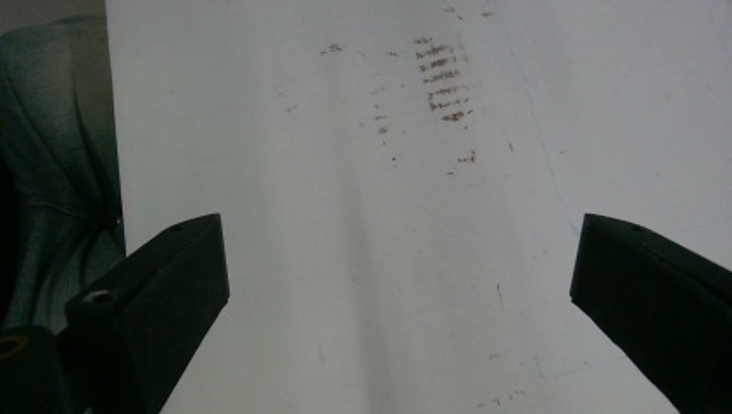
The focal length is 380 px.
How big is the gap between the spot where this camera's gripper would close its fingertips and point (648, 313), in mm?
63

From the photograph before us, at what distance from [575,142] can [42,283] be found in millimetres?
469

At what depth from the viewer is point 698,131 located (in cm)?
29.0

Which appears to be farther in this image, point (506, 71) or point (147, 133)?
point (506, 71)

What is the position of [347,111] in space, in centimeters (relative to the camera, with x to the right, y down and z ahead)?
(-1.3, -6.9, 27.3)

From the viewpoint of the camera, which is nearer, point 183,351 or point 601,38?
point 183,351

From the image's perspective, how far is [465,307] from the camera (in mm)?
250

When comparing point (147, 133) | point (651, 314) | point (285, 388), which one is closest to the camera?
point (651, 314)

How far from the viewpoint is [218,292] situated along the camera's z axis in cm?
9.1

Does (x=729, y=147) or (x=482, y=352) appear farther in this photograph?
(x=729, y=147)

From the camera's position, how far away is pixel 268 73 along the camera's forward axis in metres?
0.274

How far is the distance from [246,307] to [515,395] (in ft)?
0.600

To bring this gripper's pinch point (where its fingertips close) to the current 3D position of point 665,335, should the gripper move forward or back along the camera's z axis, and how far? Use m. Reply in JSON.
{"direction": "back", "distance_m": 0.041}

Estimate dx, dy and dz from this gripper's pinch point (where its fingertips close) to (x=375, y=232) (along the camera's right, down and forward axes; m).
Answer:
(-0.002, 0.011, 0.144)

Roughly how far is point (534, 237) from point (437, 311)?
3.42 inches

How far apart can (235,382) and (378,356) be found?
0.090 m

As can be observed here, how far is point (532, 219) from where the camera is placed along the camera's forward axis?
0.872 feet

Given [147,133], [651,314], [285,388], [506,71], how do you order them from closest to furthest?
1. [651,314]
2. [285,388]
3. [147,133]
4. [506,71]

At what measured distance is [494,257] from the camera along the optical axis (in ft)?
0.848

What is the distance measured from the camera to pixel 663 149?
285 mm

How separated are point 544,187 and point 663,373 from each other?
0.217 m

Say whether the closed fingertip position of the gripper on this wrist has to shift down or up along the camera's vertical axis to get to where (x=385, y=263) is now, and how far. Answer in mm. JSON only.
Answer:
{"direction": "down", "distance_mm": 31}

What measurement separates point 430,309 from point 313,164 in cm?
12.7

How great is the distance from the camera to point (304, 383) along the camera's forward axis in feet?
0.768

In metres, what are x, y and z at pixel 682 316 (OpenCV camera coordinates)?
(0.057, 0.020, 0.067)

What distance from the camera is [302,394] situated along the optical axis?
0.233 meters

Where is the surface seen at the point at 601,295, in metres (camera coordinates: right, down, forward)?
(0.055, 0.021, 0.087)
